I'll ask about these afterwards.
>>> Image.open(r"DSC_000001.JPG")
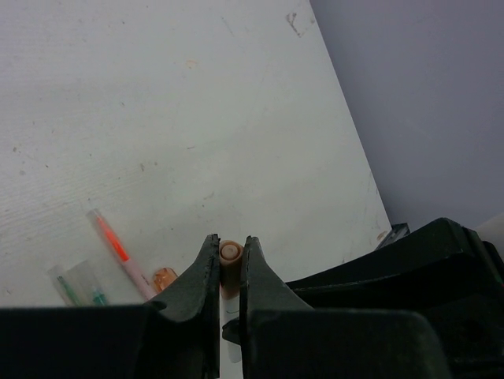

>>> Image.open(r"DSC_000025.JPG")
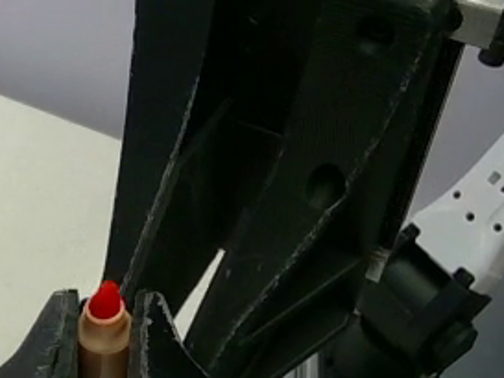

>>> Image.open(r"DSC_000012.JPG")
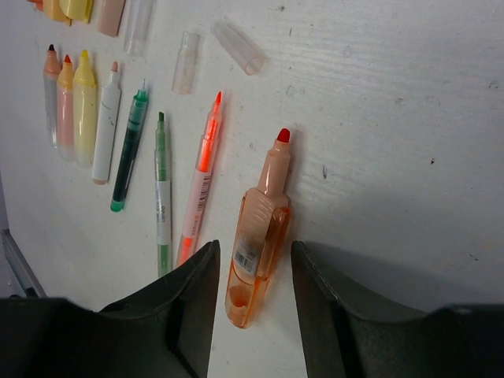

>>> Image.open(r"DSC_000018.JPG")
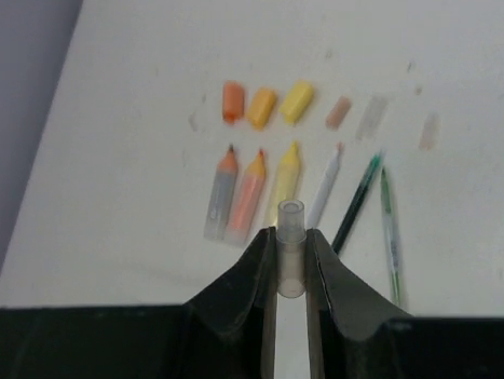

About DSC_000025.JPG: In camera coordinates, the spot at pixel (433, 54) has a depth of 0.149 meters.
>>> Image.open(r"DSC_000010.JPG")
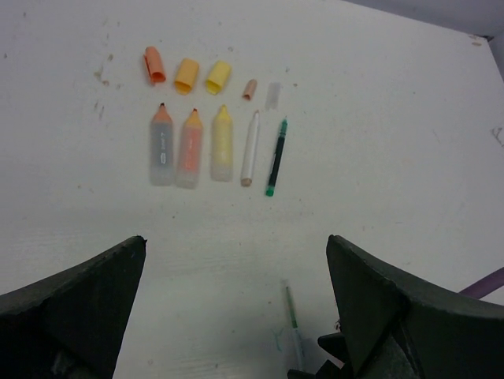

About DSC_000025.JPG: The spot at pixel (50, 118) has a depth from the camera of 0.757 meters.
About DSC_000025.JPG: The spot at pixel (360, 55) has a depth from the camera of 0.146 meters.
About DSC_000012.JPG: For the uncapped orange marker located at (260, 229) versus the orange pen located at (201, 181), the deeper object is the orange pen.
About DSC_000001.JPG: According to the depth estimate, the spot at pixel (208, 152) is 0.360 meters from the camera.
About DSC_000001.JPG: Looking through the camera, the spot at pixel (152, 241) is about 0.294 meters away.
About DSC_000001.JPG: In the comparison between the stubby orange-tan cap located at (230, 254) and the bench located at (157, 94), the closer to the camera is the stubby orange-tan cap.
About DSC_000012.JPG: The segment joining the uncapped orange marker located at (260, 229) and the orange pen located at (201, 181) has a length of 0.055 meters.
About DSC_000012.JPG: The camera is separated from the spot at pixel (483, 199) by 0.098 meters.
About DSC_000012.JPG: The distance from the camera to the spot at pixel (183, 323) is 0.078 meters.
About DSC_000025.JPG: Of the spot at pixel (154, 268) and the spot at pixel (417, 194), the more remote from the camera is the spot at pixel (417, 194).
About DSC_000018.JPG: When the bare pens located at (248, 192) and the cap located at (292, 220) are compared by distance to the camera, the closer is the cap.
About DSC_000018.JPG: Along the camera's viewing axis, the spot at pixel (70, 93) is 0.673 meters out.
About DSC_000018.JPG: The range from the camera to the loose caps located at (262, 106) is 0.450 meters.
